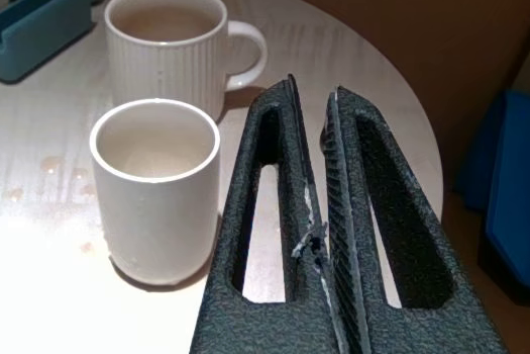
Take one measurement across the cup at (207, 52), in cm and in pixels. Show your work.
Actual size ≈ 13.1 cm
Edges: (107, 36), (265, 62)
Size in pixels = √((265 − 107)² + (62 − 36)²) = 160 px
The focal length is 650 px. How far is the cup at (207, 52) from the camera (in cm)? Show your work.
Distance from the camera = focal length × actual size ÷ size in pixels = 650 × 13.1 ÷ 160 = 53.2 cm
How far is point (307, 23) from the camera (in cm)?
68.5
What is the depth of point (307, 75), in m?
0.609
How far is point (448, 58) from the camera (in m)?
0.908
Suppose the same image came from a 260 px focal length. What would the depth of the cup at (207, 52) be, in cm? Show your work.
Distance from the camera = focal length × actual size ÷ size in pixels = 260 × 13.1 ÷ 160 = 21.3 cm
